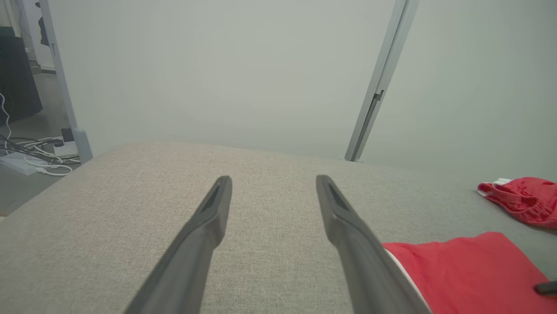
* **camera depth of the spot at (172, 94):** 0.702 m
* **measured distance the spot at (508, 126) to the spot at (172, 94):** 1.218 m
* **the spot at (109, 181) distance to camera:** 0.325 m
